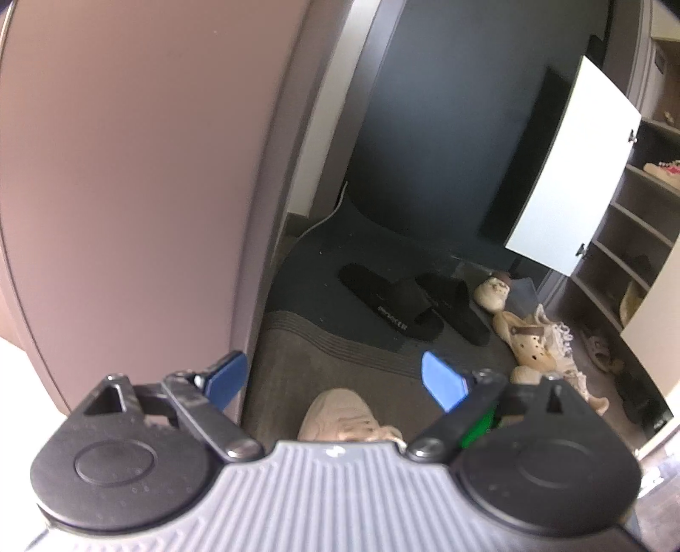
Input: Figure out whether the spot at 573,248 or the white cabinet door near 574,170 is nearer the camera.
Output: white cabinet door near 574,170
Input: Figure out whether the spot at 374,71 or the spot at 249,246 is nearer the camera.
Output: spot at 249,246
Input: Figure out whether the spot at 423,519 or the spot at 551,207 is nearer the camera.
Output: spot at 423,519
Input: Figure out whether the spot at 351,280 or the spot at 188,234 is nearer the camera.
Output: spot at 188,234
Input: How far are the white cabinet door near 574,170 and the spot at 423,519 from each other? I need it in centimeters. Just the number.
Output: 117
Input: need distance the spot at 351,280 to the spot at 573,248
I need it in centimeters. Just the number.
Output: 88
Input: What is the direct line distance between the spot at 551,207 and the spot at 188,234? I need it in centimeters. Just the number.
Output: 111
